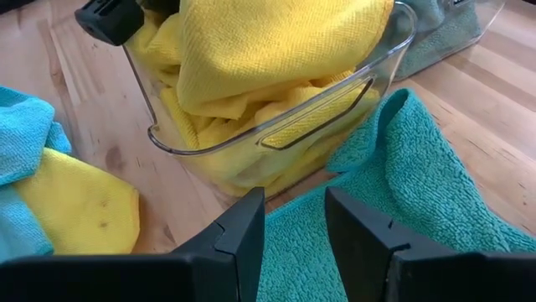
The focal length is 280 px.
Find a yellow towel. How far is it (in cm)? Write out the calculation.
Position in the image: (80, 201)
Edges: (15, 184), (137, 238)
Size in the image = √((137 − 15)² + (238 − 184)²) = 133 px
Physical size ≈ 11.3 cm
Depth = focal length × physical size ÷ size in the image = 280 × 11.3 ÷ 133 = 23.8 cm
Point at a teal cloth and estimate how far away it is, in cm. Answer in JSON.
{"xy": [397, 164], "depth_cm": 19.1}
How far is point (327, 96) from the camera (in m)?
0.158
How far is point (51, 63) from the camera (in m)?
0.380
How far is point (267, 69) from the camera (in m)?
0.141
